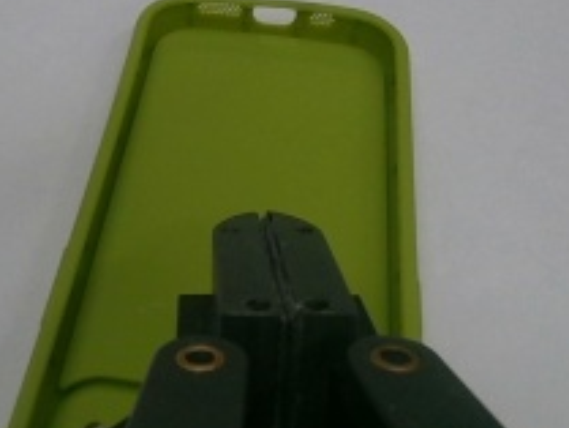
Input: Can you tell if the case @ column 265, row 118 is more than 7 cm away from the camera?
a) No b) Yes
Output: b
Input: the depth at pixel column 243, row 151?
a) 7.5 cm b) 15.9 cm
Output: b
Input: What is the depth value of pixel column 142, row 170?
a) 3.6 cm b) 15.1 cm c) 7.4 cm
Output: b
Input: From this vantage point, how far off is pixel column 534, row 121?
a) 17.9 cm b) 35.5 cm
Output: a
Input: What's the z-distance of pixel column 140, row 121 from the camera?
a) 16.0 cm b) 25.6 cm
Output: a
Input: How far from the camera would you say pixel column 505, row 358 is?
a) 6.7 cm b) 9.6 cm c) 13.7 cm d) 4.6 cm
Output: c
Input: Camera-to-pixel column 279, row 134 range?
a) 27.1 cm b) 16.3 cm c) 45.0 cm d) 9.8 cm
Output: b
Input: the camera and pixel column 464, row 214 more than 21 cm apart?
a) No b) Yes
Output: a
